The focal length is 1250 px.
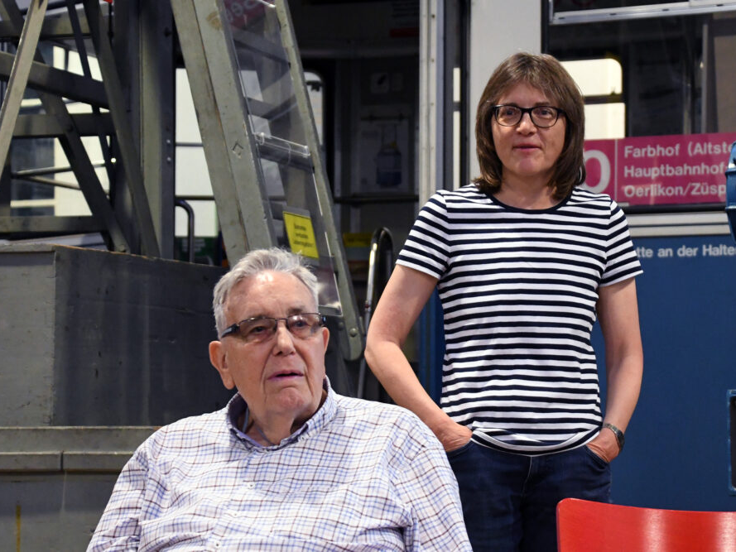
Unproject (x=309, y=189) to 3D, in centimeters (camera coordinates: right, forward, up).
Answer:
(-25, 544, 38)

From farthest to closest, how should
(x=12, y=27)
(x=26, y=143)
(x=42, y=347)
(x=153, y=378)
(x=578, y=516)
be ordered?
(x=26, y=143)
(x=12, y=27)
(x=153, y=378)
(x=42, y=347)
(x=578, y=516)

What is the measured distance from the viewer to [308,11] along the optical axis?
8.62m

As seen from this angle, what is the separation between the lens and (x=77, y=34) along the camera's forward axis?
6.13 m

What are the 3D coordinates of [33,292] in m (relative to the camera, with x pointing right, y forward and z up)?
(-1.05, 3.95, -0.05)

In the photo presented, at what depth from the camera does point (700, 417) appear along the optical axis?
4.53 metres

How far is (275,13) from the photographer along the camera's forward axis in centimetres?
557

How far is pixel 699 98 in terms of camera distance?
456 cm

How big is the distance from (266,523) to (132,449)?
49.4 inches

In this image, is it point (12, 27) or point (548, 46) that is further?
point (12, 27)

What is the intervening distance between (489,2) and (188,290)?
1.62 m

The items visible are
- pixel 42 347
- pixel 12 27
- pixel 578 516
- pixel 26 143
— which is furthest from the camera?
pixel 26 143

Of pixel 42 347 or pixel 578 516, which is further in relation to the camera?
pixel 42 347

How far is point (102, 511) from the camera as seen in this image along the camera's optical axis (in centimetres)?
357

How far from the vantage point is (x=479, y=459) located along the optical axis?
2.63m

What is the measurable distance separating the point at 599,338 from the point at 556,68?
6.72ft

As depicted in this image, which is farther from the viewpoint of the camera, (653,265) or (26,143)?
(26,143)

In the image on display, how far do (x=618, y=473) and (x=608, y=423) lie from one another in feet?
6.33

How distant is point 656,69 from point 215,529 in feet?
9.17

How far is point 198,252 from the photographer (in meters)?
9.05

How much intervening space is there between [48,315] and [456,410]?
1736mm

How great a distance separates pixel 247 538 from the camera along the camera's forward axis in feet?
7.96

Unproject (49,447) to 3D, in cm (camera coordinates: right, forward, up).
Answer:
(-91, 360, -49)
